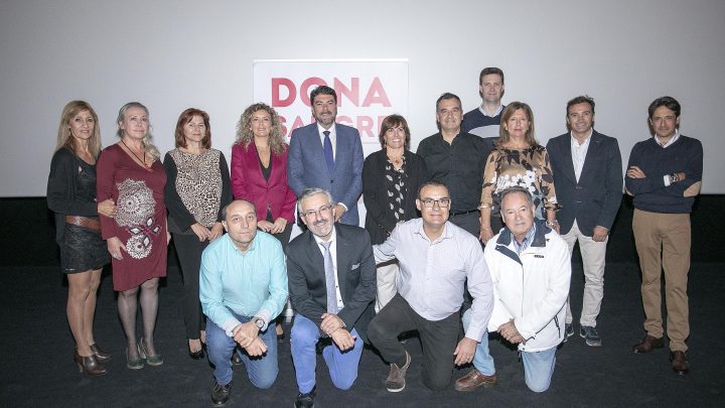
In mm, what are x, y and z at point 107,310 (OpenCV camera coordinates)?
(-2201, 921, 4027)

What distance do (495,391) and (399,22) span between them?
11.7ft

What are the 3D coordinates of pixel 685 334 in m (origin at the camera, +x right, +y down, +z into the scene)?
(2.02, 0.82, 2.92)

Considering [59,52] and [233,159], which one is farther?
[59,52]

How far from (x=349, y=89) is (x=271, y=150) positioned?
1.80m

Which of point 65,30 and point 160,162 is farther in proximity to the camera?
point 65,30

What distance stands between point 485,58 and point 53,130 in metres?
4.63

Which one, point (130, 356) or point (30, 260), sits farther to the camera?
point (30, 260)

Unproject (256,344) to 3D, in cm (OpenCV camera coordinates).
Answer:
(-55, 73, 243)

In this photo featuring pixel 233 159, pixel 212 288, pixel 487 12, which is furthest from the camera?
pixel 487 12

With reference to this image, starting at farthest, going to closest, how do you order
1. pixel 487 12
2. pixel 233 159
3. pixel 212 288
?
pixel 487 12 → pixel 233 159 → pixel 212 288

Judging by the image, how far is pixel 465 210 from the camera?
3.29m

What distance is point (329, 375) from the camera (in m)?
2.90

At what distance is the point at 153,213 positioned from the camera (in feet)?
9.42

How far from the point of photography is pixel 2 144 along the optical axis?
16.4 feet

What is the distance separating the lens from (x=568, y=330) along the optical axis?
11.1 feet

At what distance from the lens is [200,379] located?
2.84m

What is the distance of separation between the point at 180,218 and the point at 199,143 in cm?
53

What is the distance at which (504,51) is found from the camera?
4.79 meters

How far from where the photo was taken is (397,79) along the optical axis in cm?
481

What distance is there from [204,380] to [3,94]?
4145 mm

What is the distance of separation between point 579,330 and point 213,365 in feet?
8.58

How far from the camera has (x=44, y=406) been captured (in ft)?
8.36
